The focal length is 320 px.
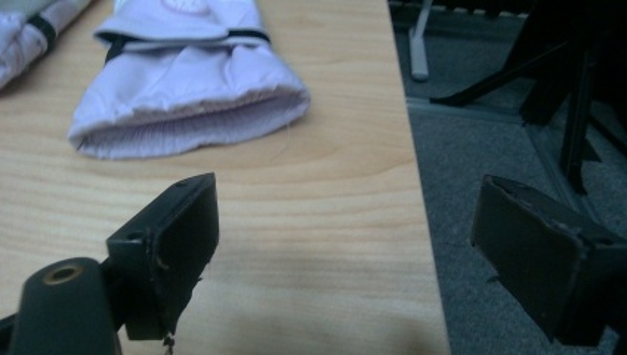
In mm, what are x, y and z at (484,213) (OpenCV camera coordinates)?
(47, 10, 88)

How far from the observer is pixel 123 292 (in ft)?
0.209

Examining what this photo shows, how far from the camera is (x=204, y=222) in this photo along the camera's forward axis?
0.085 metres

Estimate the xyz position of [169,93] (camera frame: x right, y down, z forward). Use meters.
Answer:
(-0.070, -0.040, 0.155)

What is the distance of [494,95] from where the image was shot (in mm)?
1367

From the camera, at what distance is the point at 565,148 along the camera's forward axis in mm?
1047

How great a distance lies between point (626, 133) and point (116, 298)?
166.6 cm

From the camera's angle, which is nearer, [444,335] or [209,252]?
[209,252]

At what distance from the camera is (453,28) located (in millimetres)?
1817

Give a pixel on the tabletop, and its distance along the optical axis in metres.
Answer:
(311, 222), 0.143 metres

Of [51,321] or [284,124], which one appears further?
[284,124]

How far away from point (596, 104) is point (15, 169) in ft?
5.661

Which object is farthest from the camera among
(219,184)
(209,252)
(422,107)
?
(422,107)

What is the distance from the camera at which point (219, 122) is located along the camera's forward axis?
166mm

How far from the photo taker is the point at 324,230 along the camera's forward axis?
0.141m

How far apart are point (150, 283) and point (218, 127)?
115 millimetres

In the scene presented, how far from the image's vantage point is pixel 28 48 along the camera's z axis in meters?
0.212

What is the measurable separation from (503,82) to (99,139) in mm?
1324
